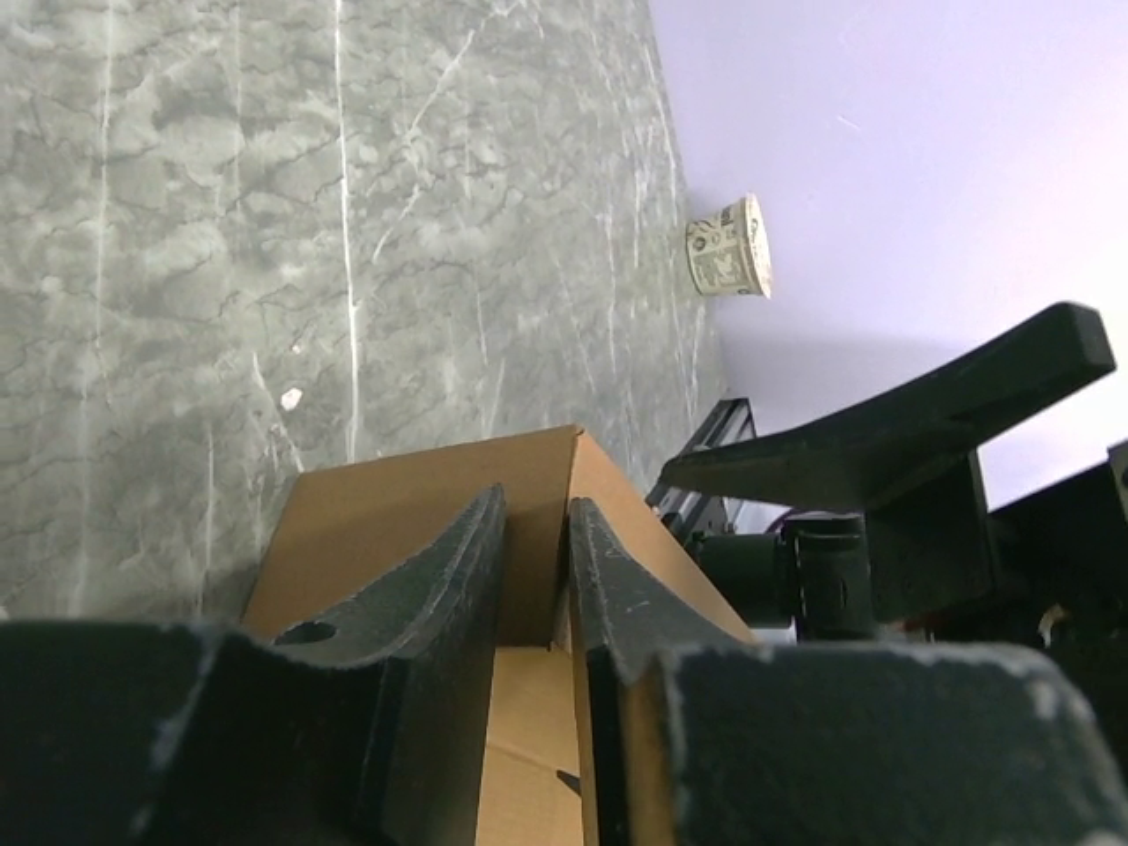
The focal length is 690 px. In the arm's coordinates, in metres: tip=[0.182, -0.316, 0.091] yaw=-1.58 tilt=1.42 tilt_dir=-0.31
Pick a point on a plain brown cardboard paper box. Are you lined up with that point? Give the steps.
Plain brown cardboard paper box: pixel (358, 519)
Going straight down, the gripper lands at: (384, 526)
Gap right in the picture: about 0.002 m
Gap up in the picture: about 0.003 m
Picture right, in the arm's axes = (cos(yaw), sin(yaw)) = (cos(-1.58), sin(-1.58)) = (-0.009, -1.000)
Picture up, in the arm's axes = (-sin(yaw), cos(yaw)) = (1.000, -0.009)
Move = gap right * picture right + gap up * picture up = 0.002 * (-0.009, -1.000) + 0.003 * (1.000, -0.009) = (0.003, -0.002) m
New position = tip + move = (0.182, -0.316) + (0.003, -0.002) = (0.185, -0.318) m
Length of the move = sqrt(0.003^2 + (-0.002)^2) = 0.004 m
Lined up (within 0.02 m)? 0.004 < 0.02, so yes
